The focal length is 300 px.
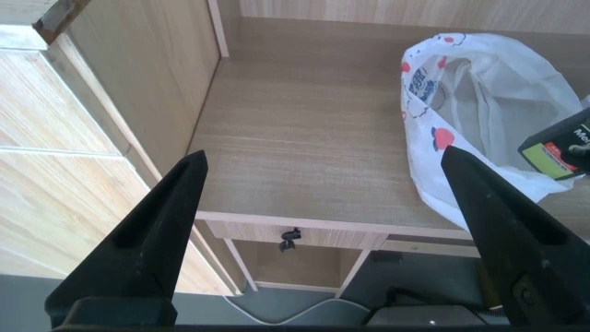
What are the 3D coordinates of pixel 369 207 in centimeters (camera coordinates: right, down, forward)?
(9.9, 4.8, 41.3)

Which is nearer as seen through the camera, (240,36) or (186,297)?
(240,36)

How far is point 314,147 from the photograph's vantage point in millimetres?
468

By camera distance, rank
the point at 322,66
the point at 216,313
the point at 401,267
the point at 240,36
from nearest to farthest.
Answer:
1. the point at 322,66
2. the point at 240,36
3. the point at 216,313
4. the point at 401,267

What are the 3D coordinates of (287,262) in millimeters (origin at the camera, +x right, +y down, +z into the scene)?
(-29, 287, 959)

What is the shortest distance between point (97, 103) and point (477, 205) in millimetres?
304

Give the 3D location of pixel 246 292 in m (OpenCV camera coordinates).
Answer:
(-0.170, 0.412, 1.030)

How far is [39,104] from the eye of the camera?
10.17 inches

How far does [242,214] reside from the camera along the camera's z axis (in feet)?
1.315

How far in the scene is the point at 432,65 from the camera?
506 millimetres

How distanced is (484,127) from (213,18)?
1.603 ft

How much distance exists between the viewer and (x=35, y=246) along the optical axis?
619 millimetres

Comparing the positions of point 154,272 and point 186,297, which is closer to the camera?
point 154,272

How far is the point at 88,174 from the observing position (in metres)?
0.354

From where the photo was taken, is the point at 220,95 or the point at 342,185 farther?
the point at 220,95

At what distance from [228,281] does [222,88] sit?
1.758ft

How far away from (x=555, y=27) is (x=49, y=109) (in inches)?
35.25

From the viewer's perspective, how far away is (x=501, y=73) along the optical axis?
20.07 inches

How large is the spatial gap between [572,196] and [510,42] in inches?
9.70

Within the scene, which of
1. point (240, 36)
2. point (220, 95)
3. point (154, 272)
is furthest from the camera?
point (240, 36)

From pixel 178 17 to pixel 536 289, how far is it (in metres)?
0.455

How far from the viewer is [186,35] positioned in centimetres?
42.8

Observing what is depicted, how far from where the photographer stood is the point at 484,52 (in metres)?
0.488
